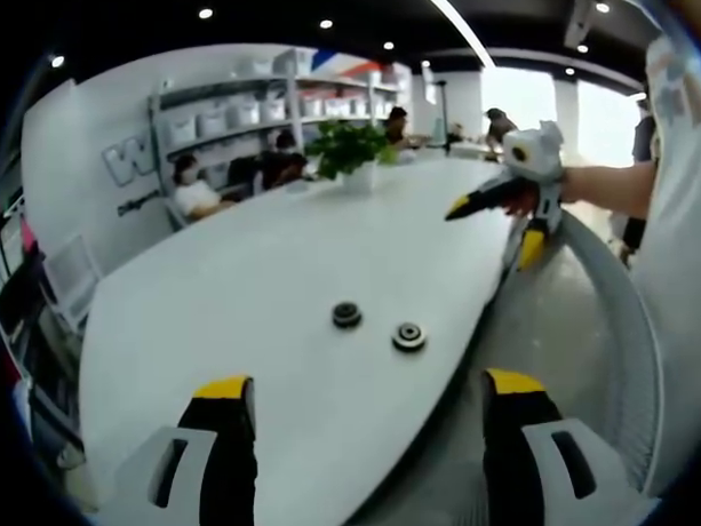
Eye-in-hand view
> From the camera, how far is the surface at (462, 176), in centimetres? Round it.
The depth is 112 centimetres.
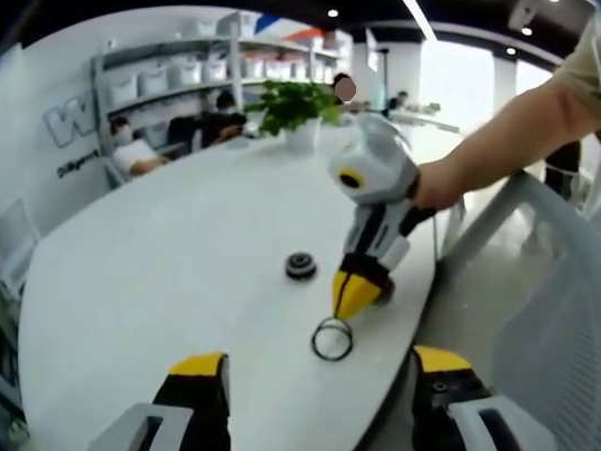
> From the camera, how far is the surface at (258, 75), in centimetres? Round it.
The depth is 249 centimetres.
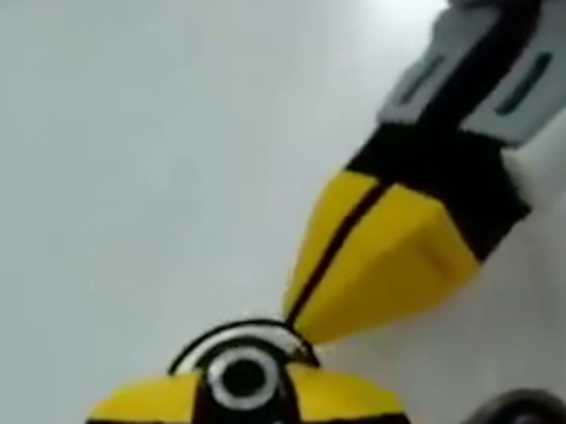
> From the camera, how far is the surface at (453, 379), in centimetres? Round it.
The depth is 15 centimetres.
